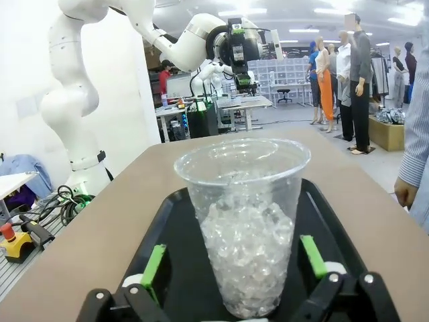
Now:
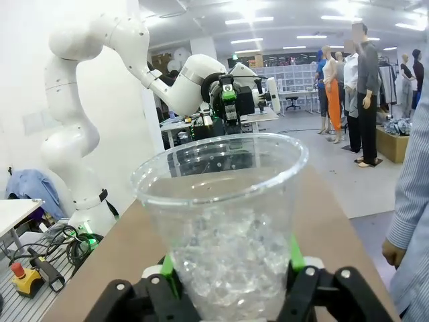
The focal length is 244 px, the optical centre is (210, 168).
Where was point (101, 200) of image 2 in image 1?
[99, 160]
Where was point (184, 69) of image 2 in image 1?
[190, 25]
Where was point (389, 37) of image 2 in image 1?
[382, 32]
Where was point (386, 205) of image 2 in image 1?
[381, 189]
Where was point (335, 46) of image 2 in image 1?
[327, 41]
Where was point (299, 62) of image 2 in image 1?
[291, 56]
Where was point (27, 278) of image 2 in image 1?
[17, 241]
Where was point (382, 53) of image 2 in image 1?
[374, 47]
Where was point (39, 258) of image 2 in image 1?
[31, 222]
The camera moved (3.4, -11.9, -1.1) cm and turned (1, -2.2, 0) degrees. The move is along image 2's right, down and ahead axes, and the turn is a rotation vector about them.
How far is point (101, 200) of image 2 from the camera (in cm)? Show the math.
Same point in image 1: (99, 160)
Lens distortion: too large to triangulate
Depth by eye ≈ 77.5 cm
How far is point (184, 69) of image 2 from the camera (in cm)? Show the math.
Same point in image 1: (190, 25)
Lens distortion: too large to triangulate
Depth by eye ≈ 61.5 cm
